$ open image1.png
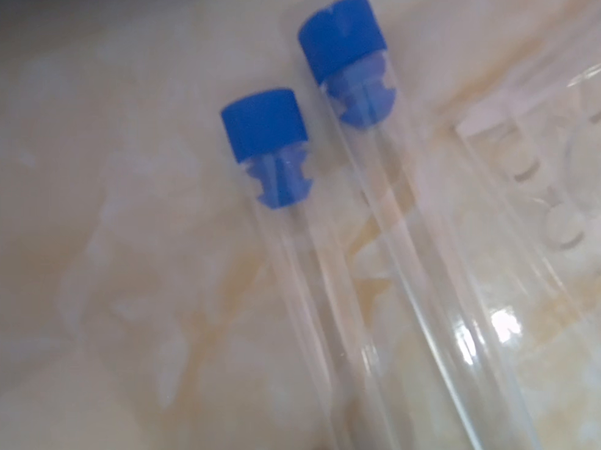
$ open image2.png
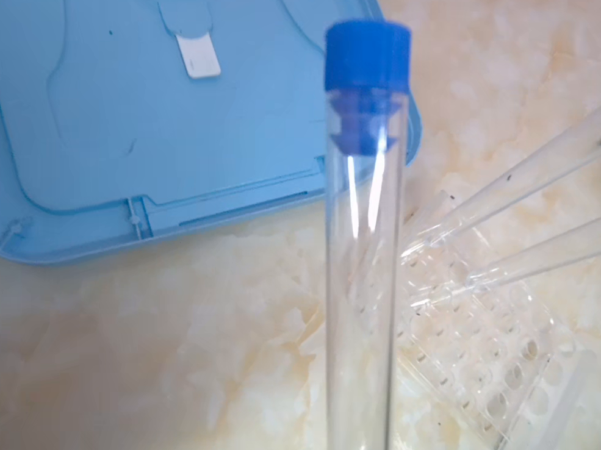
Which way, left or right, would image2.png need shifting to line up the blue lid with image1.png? left
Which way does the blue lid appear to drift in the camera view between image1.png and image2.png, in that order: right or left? right
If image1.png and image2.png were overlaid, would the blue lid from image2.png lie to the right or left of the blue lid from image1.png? right
